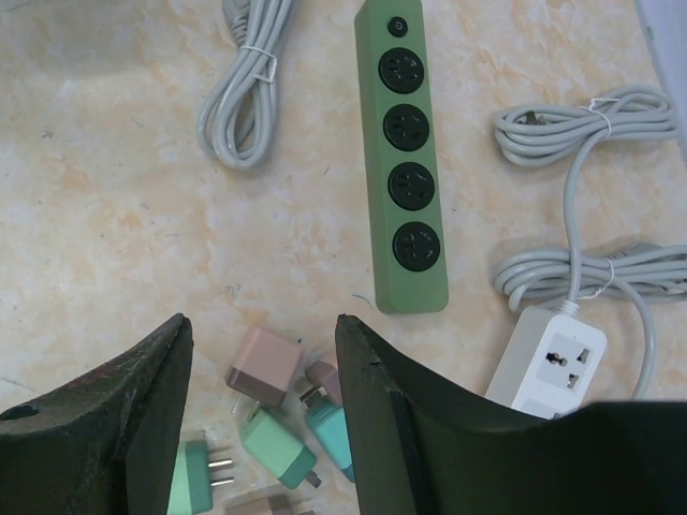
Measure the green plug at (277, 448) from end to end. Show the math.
Physical size ~ 6.4 cm
Edge pixels: (249, 422), (317, 486)
Size in pixels = sqrt((317 - 249)**2 + (486 - 422)**2) = 93 px
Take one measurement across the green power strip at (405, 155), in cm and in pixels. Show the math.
Physical size ~ 5.2 cm
Edge pixels: (365, 158), (434, 153)
Size in pixels = sqrt((434 - 365)**2 + (158 - 153)**2) = 69 px
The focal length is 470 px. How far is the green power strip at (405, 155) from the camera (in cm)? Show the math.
Distance from the camera = focal length * physical size / size in pixels = 470 * 5.2 / 69 = 35.4 cm
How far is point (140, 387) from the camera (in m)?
0.091
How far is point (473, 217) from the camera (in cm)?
38.2
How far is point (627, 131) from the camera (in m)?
0.377
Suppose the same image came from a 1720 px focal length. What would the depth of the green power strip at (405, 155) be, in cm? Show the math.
Distance from the camera = focal length * physical size / size in pixels = 1720 * 5.2 / 69 = 129.6 cm
